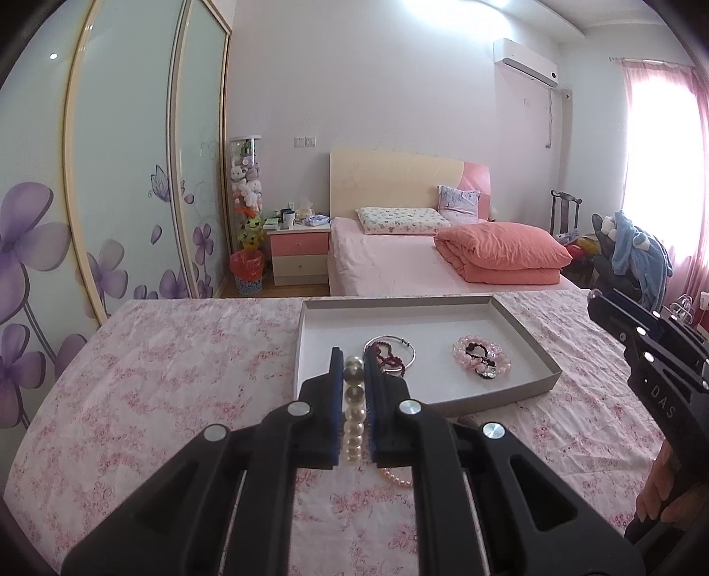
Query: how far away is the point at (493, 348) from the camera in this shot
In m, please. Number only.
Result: 0.34
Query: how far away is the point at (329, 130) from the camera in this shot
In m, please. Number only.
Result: 1.93
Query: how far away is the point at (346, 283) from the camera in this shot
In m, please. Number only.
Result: 1.28
